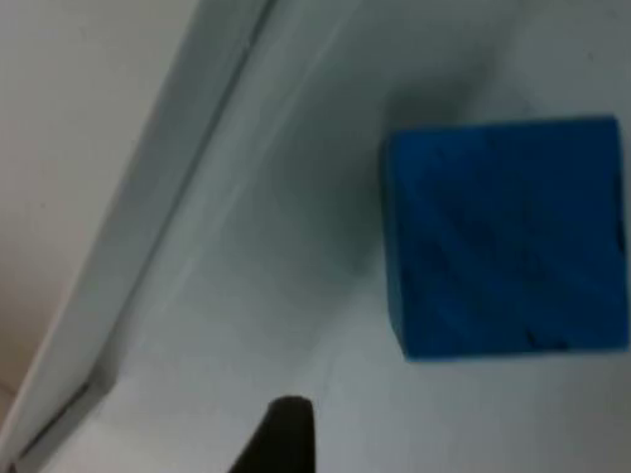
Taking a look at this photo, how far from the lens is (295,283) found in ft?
0.715

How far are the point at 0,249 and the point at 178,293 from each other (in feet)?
0.165

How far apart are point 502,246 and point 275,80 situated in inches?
3.37

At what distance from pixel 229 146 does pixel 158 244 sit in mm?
34

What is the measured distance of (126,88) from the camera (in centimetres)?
21.6

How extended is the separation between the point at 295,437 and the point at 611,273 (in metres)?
0.096

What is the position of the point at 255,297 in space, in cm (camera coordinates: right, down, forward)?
(-1.7, 1.7, 21.8)

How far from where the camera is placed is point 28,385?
0.473 feet

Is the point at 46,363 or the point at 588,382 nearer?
the point at 46,363

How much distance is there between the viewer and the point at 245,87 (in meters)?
0.216

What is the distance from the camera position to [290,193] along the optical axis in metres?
0.217

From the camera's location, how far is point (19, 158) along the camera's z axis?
21.7cm

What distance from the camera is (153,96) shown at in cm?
21.7

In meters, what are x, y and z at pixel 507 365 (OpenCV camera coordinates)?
(0.055, 0.037, 0.219)

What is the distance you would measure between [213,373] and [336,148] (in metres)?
0.073

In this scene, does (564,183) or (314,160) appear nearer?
(564,183)

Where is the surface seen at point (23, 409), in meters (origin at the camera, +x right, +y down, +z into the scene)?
(-0.055, 0.033, 0.148)

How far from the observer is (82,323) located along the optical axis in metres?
0.166

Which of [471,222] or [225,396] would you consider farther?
[225,396]

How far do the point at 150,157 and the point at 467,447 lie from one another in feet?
0.416

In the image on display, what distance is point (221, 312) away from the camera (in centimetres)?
21.8
